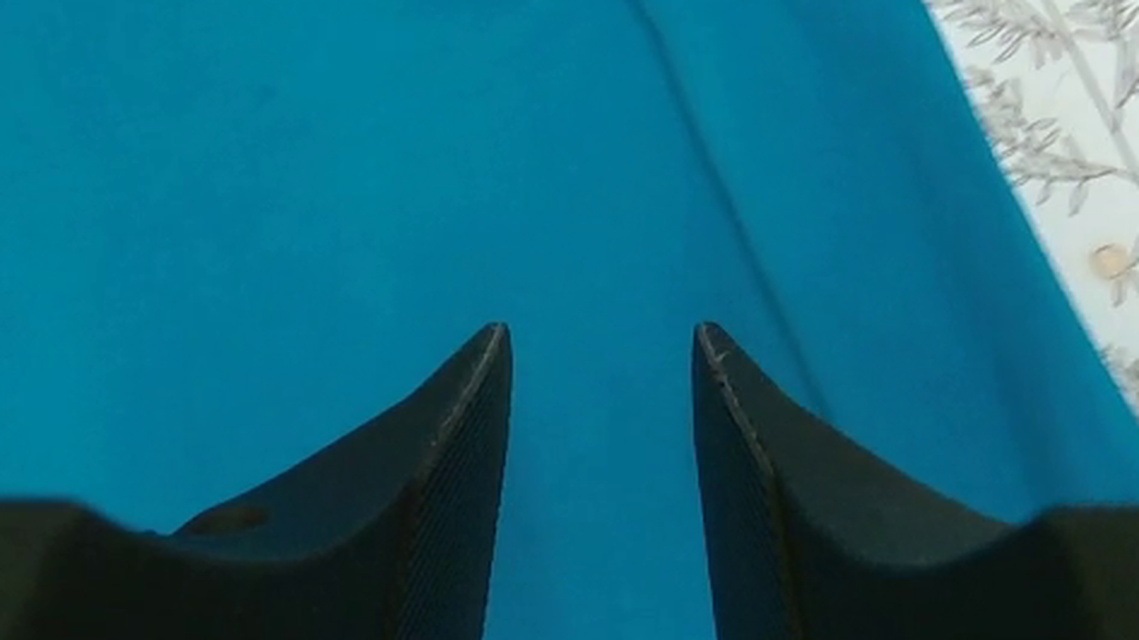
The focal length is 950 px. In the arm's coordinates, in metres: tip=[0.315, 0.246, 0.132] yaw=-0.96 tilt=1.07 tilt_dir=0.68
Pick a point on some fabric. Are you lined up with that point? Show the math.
Fabric: pixel (326, 58)
Going straight down, the gripper lands at: (657, 372)
Gap right in the picture ≈ -0.102 m
Gap up in the picture ≈ 0.096 m
Picture right, in the arm's axes = (cos(yaw), sin(yaw)) = (cos(-0.96), sin(-0.96)) = (0.574, -0.819)
Picture up, in the arm's axes = (-sin(yaw), cos(yaw)) = (0.819, 0.574)
Move = gap right · picture right + gap up · picture up = -0.102 · (0.574, -0.819) + 0.096 · (0.819, 0.574) = (0.020, 0.139) m
Target = tip + move = (0.315, 0.246) + (0.020, 0.139) = (0.335, 0.385) m
Distance to move = √(0.020² + 0.139²) = 0.140 m
Lined up (within 0.02 m)? 0.140 ≥ 0.02, so no
